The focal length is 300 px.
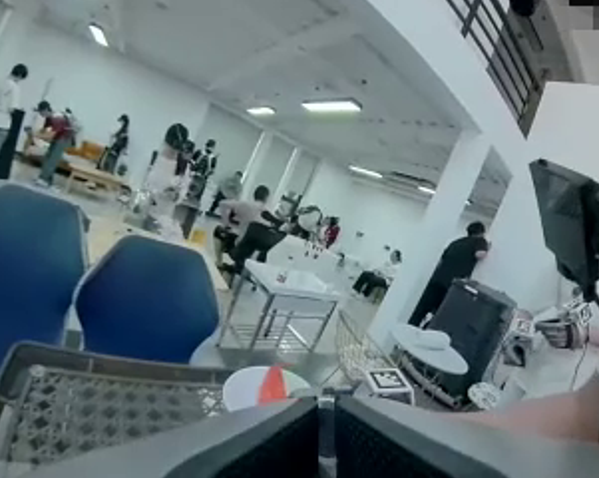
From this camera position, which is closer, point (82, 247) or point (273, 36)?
point (82, 247)

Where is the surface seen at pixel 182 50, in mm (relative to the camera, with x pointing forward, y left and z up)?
(4325, 1928, 3053)

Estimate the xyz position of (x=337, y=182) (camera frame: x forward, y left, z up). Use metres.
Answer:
(5.904, -0.747, 1.140)

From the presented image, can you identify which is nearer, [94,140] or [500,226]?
[500,226]

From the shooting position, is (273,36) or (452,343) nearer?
(452,343)

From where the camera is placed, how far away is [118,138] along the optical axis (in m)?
5.308

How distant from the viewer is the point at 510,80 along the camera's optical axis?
263.7 centimetres

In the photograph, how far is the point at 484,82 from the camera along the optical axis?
2.141 metres

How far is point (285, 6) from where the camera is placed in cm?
228.9

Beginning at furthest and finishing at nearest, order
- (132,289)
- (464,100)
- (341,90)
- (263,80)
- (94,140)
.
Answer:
(94,140) → (263,80) → (341,90) → (464,100) → (132,289)

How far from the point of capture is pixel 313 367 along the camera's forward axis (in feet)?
7.120

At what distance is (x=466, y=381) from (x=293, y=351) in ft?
5.028

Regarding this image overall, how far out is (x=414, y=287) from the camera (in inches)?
101.62

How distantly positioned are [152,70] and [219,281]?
5.514 metres

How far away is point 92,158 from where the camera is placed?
5.204 meters

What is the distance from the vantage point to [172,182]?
2.221 meters

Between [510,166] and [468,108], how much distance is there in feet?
3.705

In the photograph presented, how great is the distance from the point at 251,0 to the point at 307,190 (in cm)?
384.7

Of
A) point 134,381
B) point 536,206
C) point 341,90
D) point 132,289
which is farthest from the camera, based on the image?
point 341,90

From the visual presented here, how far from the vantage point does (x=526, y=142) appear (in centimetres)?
284.8

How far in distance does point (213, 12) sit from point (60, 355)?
358.2 centimetres

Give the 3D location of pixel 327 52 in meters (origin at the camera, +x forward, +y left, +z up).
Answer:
(2.839, -0.266, 1.935)

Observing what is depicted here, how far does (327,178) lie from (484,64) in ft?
12.622
